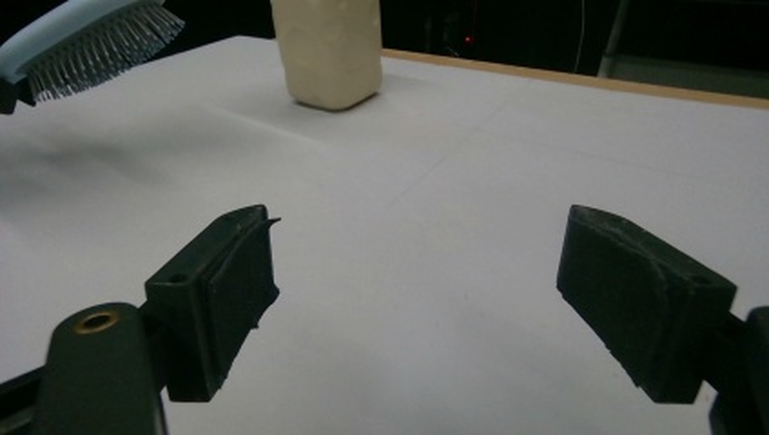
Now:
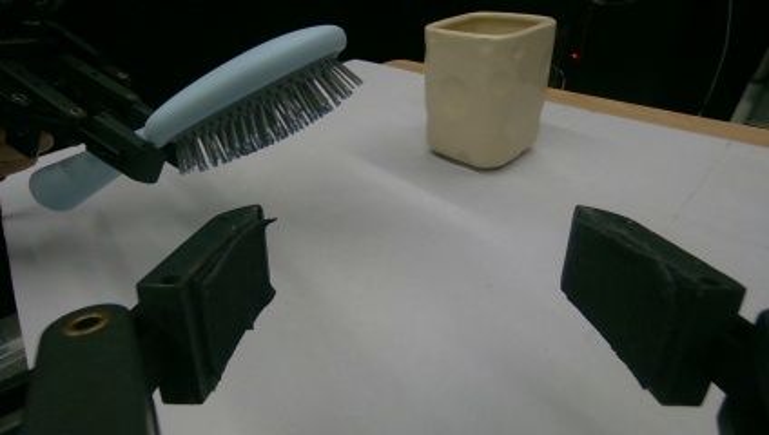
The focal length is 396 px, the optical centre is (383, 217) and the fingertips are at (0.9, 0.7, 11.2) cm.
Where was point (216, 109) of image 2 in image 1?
[61, 38]
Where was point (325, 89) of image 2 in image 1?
[152, 26]
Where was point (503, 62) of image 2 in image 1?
[330, 11]
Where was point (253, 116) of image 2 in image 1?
[94, 48]
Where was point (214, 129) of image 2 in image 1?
[62, 59]
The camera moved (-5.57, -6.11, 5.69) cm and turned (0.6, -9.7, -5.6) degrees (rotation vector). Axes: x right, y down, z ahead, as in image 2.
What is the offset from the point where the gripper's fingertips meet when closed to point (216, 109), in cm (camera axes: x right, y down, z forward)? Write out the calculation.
Match in image 1: (61, 38)
Lens distortion: small
Corrected for the turn = (61, 38) rotated by (-0.6, 9.7, 5.6) degrees = (177, 37)
Disparity in y = 37 - 109 = -72 px
Pixels from centre = 37 - 217 = -180 px
Depth = (focal length * move down - pixels from centre * move ahead) / disparity = (396 * (-6.11) - (-180) * 5.69) / (-72) = (-2419.56 - (-1024.2)) / (-72) = -1395.36 / (-72) = 19.4 cm
Right of the camera = (x - centre x) * depth / focal length = (216 - 383) * 19.4 / 396 = -8.2 cm
Down from the camera = (y - centre y) * depth / focal length = (109 - 217) * 19.4 / 396 = -5.3 cm
Offset = (right, down, depth) - fingertips = (-8.2, -5.3, 19.4) - (0.9, 0.7, 11.2) = (-9.1, -6.0, 8.2) cm
Would closing now pinch that exact spot? no
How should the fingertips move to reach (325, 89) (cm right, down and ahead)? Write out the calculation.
Match in image 1: (152, 26)
Lens distortion: small
Corrected for the turn = (152, 26) rotated by (-0.6, 9.7, 5.6) degrees = (253, 28)
Disparity in x = 253 - 325 = -72 px
Pixels from centre = 253 - 383 = -130 px
Depth = (focal length * move right - pixels from centre * move ahead) / disparity = (396 * (-5.57) - (-130) * 5.69) / (-72) = (-2205.72 - (-739.7)) / (-72) = -1466.02 / (-72) = 20.4 cm
Right of the camera = (x - centre x) * depth / focal length = (325 - 383) * 20.4 / 396 = -3.0 cm
Down from the camera = (y - centre y) * depth / focal length = (89 - 217) * 20.4 / 396 = -6.6 cm
Offset = (right, down, depth) - fingertips = (-3.0, -6.6, 20.4) - (0.9, 0.7, 11.2) = (-3.9, -7.3, 9.2) cm
Would closing now pinch that exact spot? no
